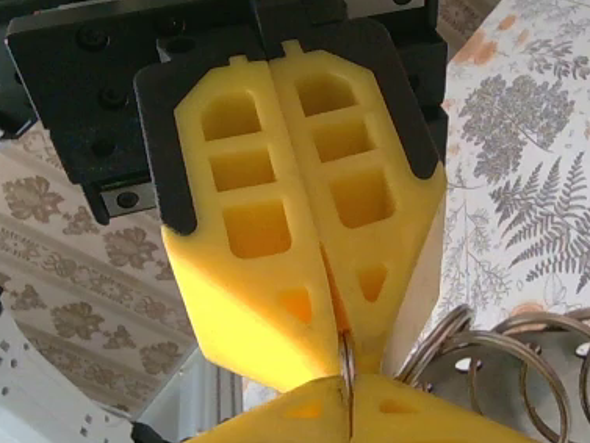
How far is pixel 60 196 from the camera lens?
0.787 meters

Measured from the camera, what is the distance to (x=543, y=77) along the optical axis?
0.519 meters

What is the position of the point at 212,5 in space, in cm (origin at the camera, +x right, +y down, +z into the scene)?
(-1.8, -4.6, 13.0)

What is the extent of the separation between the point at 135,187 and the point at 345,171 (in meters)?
0.080

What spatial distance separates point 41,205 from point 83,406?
35.0cm

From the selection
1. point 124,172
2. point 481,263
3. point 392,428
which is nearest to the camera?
point 392,428

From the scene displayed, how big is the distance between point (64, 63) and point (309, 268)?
0.073 meters

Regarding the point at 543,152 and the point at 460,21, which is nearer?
the point at 543,152

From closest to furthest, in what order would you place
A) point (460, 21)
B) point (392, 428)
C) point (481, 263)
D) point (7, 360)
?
point (392, 428) → point (7, 360) → point (481, 263) → point (460, 21)

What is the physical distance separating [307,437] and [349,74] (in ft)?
0.229

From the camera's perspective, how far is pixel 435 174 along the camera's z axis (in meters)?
0.107

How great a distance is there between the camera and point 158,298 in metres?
0.883

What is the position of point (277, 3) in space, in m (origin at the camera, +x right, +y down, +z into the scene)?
(-0.004, -0.046, 0.126)

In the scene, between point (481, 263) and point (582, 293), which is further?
point (481, 263)

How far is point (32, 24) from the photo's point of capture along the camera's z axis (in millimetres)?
127

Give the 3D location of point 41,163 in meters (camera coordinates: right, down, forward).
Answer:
(-0.307, -0.072, 0.762)

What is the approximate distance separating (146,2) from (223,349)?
7.4cm

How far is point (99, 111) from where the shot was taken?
14.3 cm

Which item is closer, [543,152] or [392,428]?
[392,428]

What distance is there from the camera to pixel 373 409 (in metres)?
0.080

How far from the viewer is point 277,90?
11.6 centimetres

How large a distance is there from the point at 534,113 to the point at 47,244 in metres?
0.624

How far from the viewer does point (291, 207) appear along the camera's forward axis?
10.5 cm
